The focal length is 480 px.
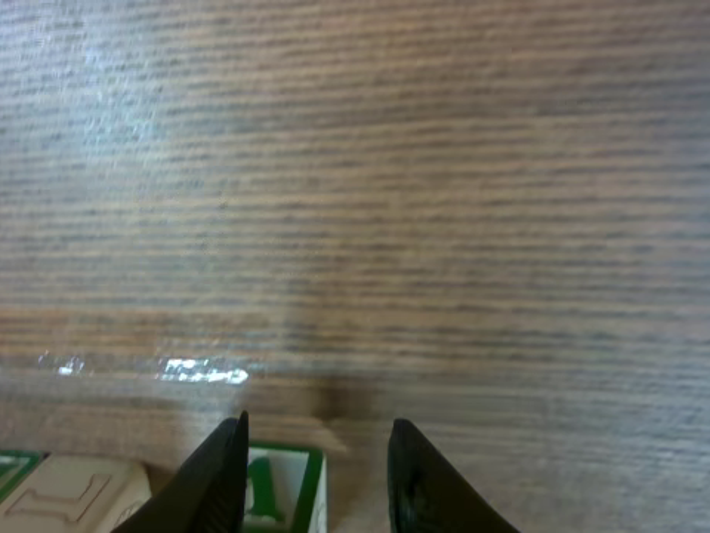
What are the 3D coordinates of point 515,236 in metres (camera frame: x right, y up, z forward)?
(0.032, 0.006, 0.100)

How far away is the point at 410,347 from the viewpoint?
0.360 ft

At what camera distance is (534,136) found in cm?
9.4

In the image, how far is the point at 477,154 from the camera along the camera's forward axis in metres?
0.096

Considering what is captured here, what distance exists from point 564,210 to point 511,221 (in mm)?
10

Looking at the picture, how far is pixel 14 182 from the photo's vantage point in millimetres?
106

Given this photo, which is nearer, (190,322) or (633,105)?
(633,105)

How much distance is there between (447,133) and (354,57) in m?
0.023

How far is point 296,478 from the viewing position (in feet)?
0.367

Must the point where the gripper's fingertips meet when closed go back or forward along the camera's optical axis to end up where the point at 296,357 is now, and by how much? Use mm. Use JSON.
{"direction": "forward", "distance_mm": 18}

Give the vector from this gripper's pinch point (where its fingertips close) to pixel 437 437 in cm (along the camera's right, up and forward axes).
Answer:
(2.7, -0.6, 2.2)

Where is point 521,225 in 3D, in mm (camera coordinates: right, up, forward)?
(33, 8, 99)

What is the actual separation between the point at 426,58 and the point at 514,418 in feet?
0.264

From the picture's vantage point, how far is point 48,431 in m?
0.127

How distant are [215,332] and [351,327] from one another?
3.3 cm

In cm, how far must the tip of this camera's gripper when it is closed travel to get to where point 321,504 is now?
3.3

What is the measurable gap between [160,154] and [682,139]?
0.103 m

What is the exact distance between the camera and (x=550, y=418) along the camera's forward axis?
112 millimetres

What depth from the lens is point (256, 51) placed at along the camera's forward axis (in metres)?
0.093

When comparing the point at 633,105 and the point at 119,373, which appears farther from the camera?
the point at 119,373

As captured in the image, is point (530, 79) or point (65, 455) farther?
point (65, 455)

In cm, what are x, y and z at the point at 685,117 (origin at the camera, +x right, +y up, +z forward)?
(6.0, 2.7, 9.1)

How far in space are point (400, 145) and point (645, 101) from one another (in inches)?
1.76

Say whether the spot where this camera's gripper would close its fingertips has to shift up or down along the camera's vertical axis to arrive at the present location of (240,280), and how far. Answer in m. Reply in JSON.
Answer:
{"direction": "up", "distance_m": 0.031}

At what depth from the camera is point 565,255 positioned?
0.101 metres
